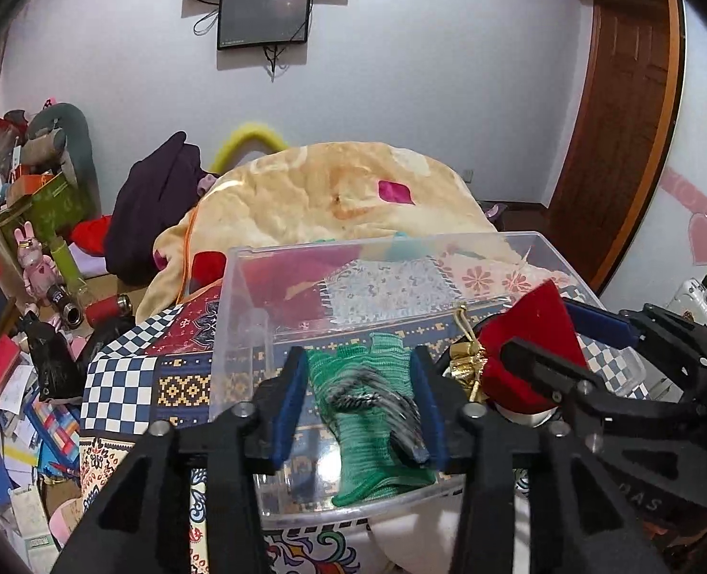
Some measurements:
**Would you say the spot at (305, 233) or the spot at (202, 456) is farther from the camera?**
The spot at (305, 233).

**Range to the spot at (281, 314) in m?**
About 0.224 meters.

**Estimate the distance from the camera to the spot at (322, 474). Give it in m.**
About 0.149 meters.

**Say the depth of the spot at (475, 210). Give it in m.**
About 0.711 meters.

